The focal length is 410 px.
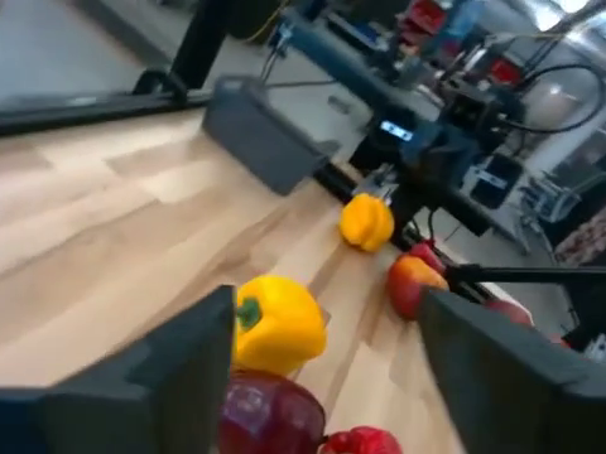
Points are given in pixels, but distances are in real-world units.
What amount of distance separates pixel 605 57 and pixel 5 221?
19.932ft

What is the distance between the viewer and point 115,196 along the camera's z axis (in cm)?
41.4

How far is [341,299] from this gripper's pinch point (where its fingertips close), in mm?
409

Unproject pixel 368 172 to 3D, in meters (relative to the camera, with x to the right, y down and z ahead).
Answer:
(0.135, -0.114, 0.860)

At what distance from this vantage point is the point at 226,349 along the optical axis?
0.306 ft

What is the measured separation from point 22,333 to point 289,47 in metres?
0.968

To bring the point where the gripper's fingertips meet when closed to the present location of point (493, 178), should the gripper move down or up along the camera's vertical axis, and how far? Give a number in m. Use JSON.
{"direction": "up", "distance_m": 0.078}

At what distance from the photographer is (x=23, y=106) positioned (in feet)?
1.346

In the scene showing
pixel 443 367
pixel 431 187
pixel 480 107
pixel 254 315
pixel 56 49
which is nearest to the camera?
pixel 443 367

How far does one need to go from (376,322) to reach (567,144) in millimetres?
5862

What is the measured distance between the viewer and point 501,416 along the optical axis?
0.233ft

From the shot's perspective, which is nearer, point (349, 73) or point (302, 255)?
point (302, 255)

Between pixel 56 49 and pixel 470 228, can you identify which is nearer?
pixel 470 228

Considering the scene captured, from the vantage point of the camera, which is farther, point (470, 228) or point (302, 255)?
point (470, 228)

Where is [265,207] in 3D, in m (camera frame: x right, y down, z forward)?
(-0.052, -0.027, 0.567)

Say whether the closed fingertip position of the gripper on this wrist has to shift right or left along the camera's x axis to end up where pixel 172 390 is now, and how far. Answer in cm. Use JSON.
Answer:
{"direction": "left", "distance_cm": 2.7}

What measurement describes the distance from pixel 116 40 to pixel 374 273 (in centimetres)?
281.4

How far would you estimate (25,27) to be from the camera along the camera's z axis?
2.165 meters

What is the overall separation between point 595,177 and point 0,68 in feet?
19.156

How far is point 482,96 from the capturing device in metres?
0.498

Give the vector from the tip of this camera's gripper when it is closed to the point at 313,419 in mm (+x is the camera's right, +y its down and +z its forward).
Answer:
(0, 116, 178)

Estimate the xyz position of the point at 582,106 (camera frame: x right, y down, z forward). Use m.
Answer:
(3.251, -1.402, 4.820)

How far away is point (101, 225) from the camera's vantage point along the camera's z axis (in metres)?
0.377

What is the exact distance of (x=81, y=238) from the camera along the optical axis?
35.2cm

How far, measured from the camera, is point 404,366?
0.484m

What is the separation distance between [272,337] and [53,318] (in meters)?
0.161

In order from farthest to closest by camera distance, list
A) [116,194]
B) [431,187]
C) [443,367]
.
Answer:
[431,187]
[116,194]
[443,367]
